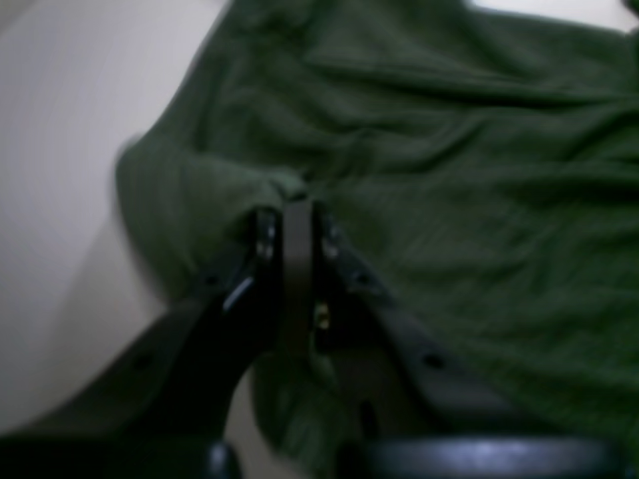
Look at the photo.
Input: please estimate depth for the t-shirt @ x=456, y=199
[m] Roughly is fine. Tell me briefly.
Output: The camera sees the t-shirt @ x=456, y=199 at a depth of 0.20 m.
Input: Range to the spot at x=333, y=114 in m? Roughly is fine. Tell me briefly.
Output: From the lens, the spot at x=333, y=114 is about 0.20 m away.
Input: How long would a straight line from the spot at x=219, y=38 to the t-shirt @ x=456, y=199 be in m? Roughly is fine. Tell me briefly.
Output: The real-world distance between the spot at x=219, y=38 and the t-shirt @ x=456, y=199 is approximately 0.17 m.
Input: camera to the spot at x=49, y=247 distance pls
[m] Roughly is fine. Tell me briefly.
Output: The spot at x=49, y=247 lies at roughly 0.20 m from the camera.
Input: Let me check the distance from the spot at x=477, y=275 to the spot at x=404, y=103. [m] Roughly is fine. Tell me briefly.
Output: The distance of the spot at x=477, y=275 from the spot at x=404, y=103 is about 0.10 m.
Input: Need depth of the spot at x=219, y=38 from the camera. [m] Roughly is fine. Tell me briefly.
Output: Seen from the camera, the spot at x=219, y=38 lies at a depth of 0.21 m.
